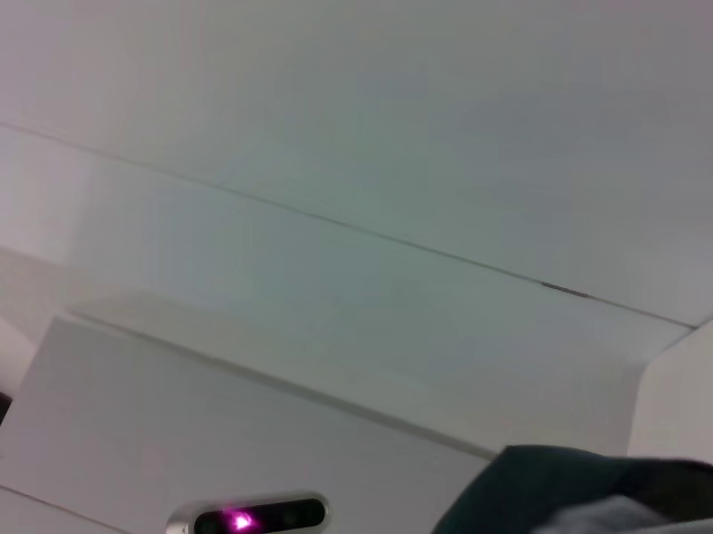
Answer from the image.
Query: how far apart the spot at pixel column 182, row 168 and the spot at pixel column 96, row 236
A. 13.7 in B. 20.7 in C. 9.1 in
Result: C. 9.1 in
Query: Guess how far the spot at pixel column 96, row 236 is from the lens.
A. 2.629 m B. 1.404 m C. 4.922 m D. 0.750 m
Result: D. 0.750 m
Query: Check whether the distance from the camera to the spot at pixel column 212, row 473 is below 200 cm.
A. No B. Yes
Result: B. Yes
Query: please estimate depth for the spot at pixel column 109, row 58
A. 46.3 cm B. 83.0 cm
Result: A. 46.3 cm
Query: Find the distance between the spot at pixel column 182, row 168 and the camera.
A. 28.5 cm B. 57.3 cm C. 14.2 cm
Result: B. 57.3 cm
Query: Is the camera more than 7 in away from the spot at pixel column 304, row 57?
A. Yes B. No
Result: A. Yes
